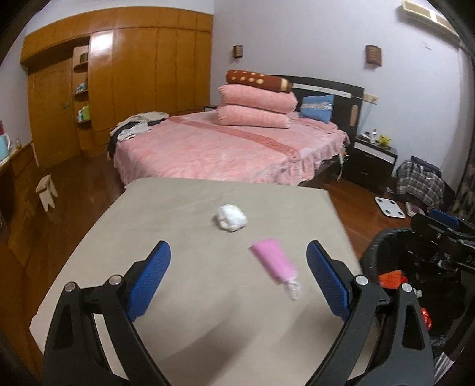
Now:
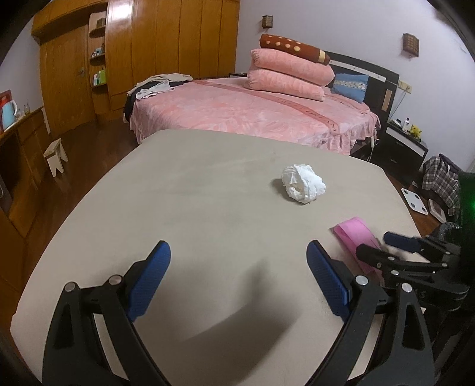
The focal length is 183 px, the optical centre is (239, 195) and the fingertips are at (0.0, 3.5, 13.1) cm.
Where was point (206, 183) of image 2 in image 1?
[168, 222]
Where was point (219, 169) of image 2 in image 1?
[179, 210]
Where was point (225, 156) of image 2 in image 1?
[183, 201]
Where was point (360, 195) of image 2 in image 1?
[287, 220]
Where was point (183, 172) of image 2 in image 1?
[153, 215]
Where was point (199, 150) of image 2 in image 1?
[165, 196]
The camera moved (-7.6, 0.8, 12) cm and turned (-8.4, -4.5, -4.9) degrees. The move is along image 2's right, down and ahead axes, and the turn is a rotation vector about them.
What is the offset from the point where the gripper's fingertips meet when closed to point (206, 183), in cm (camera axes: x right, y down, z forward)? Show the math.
Same point in image 1: (168, 222)
Lens distortion: too large to triangulate
Depth by eye ≈ 26.0 cm
Right of the camera = (x - centre x) × depth / focal length = (206 - 239) × 26.0 / 183 = -4.7 cm
Down from the camera = (y - centre y) × depth / focal length = (183 - 195) × 26.0 / 183 = -1.7 cm
From the fingertips = (right, down, depth) - fingertips = (-4.7, -1.7, 26.0) - (0.0, 3.5, 13.1) = (-4.7, -5.2, 12.9) cm
Would closing now pinch that exact spot? no
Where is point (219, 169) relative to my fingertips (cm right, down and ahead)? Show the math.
Same point in image 1: (179, 210)
Lens distortion: too large to triangulate
Depth by eye ≈ 28.7 cm
Right of the camera = (x - centre x) × depth / focal length = (219 - 239) × 28.7 / 183 = -3.1 cm
Down from the camera = (y - centre y) × depth / focal length = (169 - 195) × 28.7 / 183 = -4.1 cm
From the fingertips = (right, down, depth) - fingertips = (-3.1, -4.1, 28.7) - (0.0, 3.5, 13.1) = (-3.1, -7.6, 15.6) cm
Would closing now pinch that exact spot? no
